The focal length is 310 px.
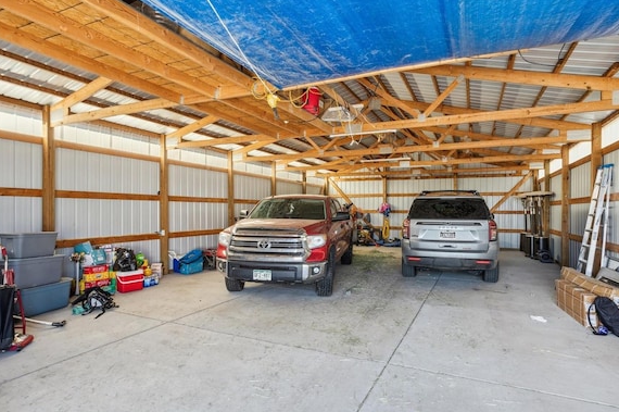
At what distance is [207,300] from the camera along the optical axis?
5.28 metres

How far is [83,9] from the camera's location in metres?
2.91

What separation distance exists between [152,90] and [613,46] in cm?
589

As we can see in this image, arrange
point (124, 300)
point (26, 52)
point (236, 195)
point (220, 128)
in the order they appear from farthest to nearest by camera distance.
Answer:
point (236, 195) > point (220, 128) > point (124, 300) > point (26, 52)

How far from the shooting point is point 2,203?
17.1 ft

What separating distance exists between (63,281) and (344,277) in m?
5.07

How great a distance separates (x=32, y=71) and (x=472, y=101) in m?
8.03

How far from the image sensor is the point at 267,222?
5374 mm

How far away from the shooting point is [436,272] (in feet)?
23.9

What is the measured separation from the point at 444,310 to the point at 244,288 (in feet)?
11.7

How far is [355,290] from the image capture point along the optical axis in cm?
574

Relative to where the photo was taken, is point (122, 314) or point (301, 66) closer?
point (301, 66)

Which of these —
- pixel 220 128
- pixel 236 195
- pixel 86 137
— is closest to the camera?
pixel 86 137

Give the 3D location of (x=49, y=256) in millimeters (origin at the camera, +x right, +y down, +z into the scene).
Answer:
(-4041, 783, 5026)

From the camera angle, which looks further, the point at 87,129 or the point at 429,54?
the point at 87,129

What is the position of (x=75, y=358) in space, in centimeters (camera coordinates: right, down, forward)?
(-238, 156, 327)

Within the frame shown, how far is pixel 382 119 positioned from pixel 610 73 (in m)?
6.20

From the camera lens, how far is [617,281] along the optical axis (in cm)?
448

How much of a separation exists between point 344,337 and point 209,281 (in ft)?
13.6

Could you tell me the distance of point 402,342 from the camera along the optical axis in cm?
345

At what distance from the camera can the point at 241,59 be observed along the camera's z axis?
2574 millimetres

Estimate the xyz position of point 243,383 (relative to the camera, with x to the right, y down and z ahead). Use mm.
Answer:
(-558, 1529, 2683)

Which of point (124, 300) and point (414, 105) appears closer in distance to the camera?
point (124, 300)
